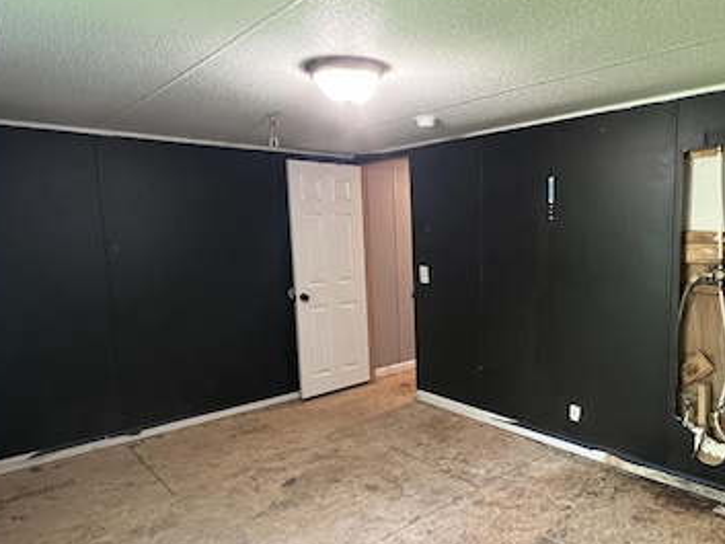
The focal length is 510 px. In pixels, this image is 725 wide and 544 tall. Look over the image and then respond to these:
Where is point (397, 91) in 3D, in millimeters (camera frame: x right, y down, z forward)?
(221, -935, 2751)

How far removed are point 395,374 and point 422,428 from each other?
1578 mm

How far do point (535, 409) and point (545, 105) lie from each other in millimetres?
2123

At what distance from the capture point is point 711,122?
248 centimetres

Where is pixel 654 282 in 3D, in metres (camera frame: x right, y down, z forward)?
(1.76, 0.06, 2.78)

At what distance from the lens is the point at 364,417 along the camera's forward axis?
437 cm

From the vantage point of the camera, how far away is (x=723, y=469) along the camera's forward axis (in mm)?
2480

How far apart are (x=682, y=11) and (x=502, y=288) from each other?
7.97 feet

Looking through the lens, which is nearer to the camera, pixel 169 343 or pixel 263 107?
pixel 263 107

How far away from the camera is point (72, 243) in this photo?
4110 millimetres

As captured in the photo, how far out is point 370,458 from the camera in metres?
3.55

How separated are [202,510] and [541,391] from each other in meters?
2.28

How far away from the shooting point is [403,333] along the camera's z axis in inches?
229

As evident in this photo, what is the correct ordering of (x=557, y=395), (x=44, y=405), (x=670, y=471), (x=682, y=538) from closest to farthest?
(x=682, y=538)
(x=670, y=471)
(x=557, y=395)
(x=44, y=405)

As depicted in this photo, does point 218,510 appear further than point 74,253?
No

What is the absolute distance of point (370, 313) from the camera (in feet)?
17.6

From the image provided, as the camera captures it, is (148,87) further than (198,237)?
No

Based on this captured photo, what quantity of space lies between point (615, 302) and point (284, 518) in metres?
2.32

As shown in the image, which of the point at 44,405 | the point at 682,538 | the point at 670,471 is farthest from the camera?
the point at 44,405

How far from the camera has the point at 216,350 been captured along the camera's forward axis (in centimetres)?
462

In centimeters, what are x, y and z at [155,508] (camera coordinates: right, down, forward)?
(-112, 136, 318)

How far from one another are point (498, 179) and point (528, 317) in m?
1.06

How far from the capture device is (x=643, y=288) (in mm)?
2838
